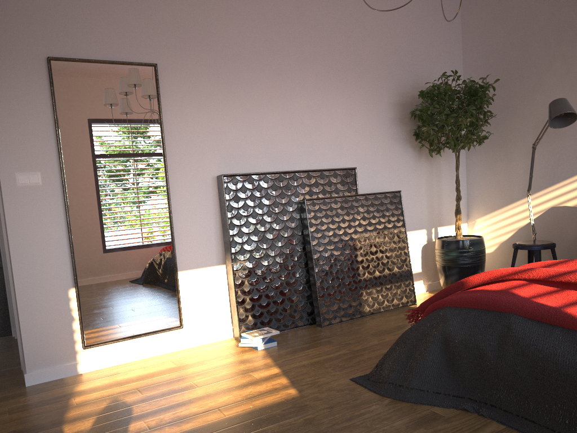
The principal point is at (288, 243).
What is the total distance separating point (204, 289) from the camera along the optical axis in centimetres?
370

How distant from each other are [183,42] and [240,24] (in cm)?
49

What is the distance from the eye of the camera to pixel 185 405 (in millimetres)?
2659

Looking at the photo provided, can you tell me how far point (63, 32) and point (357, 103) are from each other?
7.70 ft

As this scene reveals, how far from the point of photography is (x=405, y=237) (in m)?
4.43

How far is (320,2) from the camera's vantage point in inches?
161

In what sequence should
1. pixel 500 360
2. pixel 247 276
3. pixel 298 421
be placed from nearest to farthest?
pixel 500 360 < pixel 298 421 < pixel 247 276

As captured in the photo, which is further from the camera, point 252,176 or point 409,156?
point 409,156

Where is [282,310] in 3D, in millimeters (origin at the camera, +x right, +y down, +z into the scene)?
(-51, 522, 3891)

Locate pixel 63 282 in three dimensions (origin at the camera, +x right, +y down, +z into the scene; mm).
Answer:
(-1444, 245, 3201)

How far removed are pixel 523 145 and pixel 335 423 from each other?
3.38 m

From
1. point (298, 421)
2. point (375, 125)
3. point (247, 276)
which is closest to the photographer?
point (298, 421)

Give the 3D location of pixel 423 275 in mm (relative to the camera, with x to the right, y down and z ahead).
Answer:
(1317, 312, 4870)

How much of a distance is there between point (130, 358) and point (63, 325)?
0.50 meters

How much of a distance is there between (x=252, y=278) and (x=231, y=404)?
1.27 meters

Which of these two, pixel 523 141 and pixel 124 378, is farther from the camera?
pixel 523 141

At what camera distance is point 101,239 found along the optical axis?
130 inches

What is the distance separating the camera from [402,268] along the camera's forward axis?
4.39m

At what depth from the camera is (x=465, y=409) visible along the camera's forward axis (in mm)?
2382

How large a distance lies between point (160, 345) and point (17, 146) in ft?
5.22

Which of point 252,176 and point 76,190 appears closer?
point 76,190

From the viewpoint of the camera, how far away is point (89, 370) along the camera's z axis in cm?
330

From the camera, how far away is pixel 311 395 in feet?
8.77
